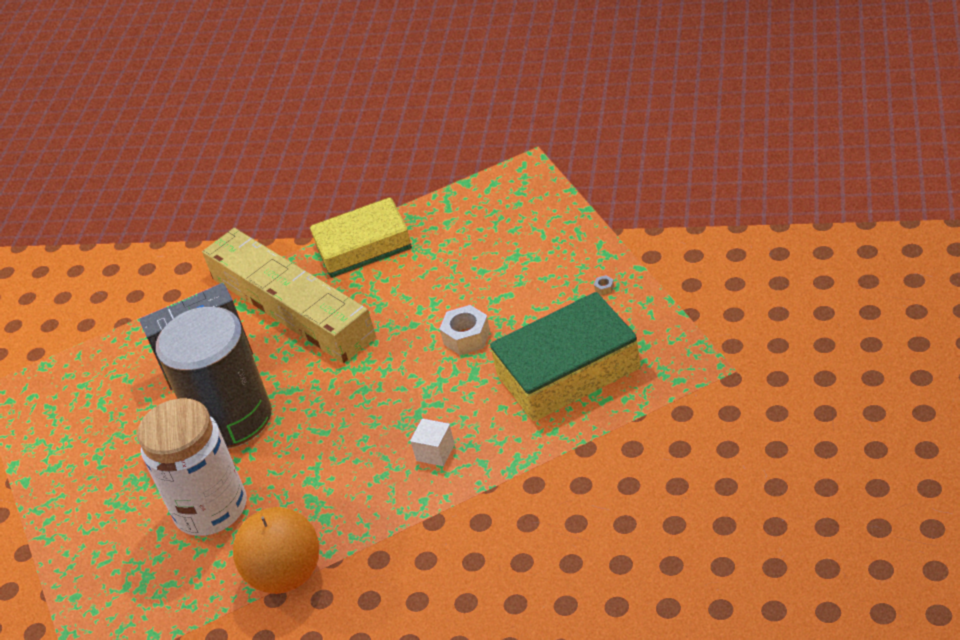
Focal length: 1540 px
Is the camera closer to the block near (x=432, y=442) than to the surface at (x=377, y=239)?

Yes.

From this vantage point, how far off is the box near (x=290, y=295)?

1.43 m.

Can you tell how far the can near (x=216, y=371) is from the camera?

1.29 m.

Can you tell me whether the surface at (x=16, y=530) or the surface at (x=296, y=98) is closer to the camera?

The surface at (x=16, y=530).

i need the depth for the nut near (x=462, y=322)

1.40 m.

